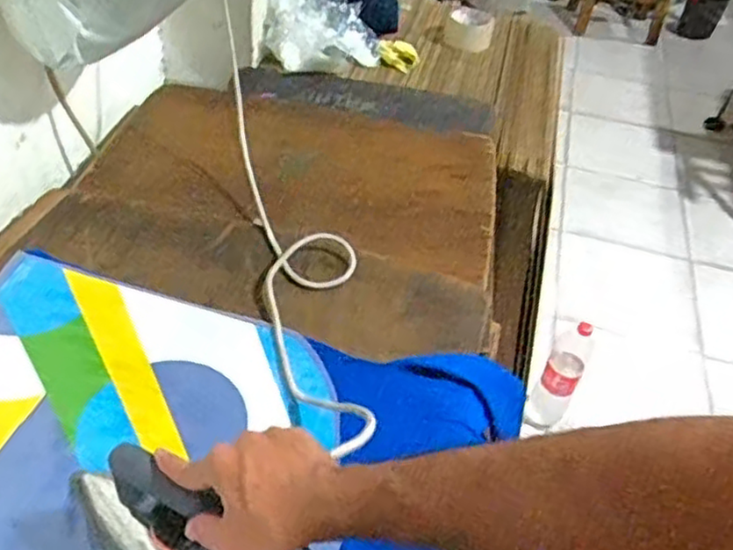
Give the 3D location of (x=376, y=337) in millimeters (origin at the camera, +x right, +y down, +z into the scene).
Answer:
(11, 72, 797)

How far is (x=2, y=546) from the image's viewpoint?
57.4 cm

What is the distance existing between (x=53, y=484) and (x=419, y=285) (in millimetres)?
458

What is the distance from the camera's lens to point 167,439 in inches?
26.04

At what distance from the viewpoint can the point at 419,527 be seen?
40.9cm

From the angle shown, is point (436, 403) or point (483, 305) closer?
point (436, 403)

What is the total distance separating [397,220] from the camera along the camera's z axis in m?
0.927

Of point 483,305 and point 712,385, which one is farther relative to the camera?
point 712,385

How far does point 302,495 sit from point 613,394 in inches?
61.87

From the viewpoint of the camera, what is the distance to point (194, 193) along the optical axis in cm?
97.5

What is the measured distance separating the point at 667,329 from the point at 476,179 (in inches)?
48.78

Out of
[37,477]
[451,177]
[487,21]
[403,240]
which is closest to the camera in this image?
[37,477]

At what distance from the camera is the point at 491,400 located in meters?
0.752

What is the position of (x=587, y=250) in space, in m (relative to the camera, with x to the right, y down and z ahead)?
(0.677, -0.074, 2.173)

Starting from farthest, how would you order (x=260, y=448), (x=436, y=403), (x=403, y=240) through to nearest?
(x=403, y=240)
(x=436, y=403)
(x=260, y=448)

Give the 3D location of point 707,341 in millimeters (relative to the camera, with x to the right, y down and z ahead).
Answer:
(950, 185, 1992)

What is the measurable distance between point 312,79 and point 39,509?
82.0 cm

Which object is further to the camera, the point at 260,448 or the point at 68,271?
the point at 68,271

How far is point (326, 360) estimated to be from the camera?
0.747 meters

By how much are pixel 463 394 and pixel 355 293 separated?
0.182 meters

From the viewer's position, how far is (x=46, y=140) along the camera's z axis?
3.205ft

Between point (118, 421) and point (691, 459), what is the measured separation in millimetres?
524

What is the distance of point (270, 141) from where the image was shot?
96.1 cm
